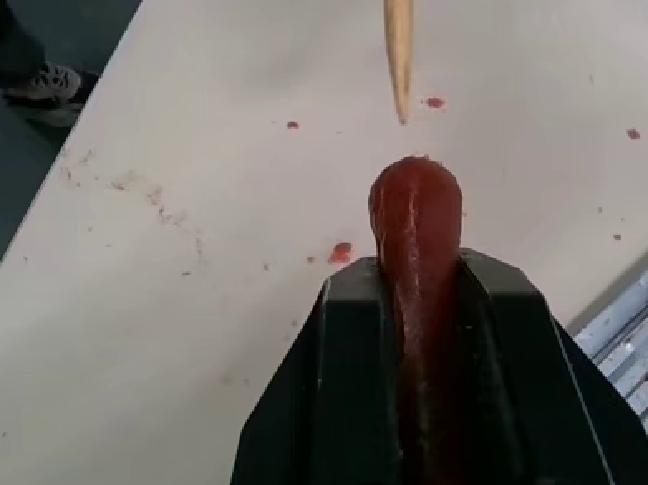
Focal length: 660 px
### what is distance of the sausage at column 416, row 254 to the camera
The distance from the camera to the sausage at column 416, row 254 is 3.3 inches.

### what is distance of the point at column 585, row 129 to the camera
The distance from the camera to the point at column 585, row 129 is 8.8 inches.

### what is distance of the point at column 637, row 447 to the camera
The distance from the camera to the point at column 637, row 447 is 2.4 inches.

